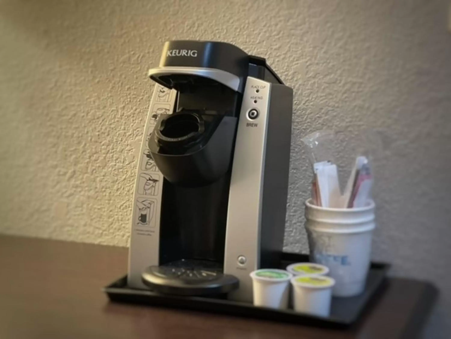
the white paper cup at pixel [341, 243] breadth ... 7.6 centimetres
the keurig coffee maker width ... 17.9 centimetres
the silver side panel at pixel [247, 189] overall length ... 26.2 centimetres
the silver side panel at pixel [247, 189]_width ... 3.7 centimetres
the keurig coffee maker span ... 30.1 centimetres
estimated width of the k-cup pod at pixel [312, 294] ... 5.0 centimetres
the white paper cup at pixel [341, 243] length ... 10.7 centimetres
